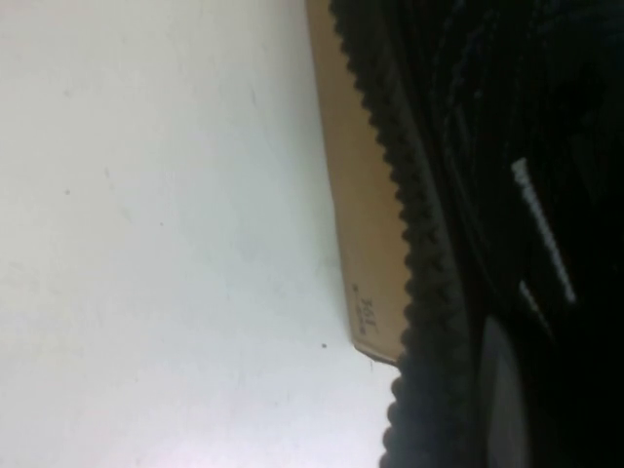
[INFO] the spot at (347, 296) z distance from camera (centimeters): 43
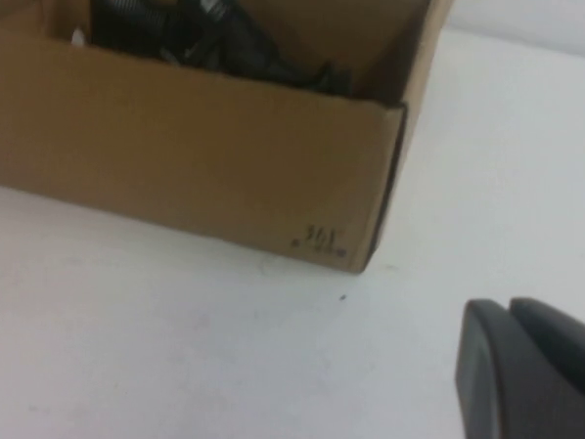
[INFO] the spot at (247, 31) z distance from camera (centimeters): 48
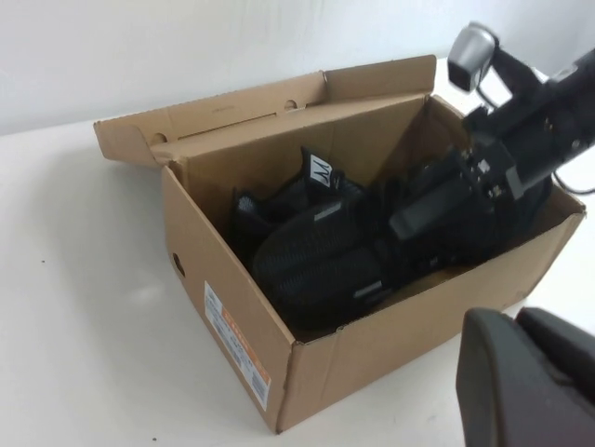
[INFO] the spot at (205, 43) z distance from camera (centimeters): 74
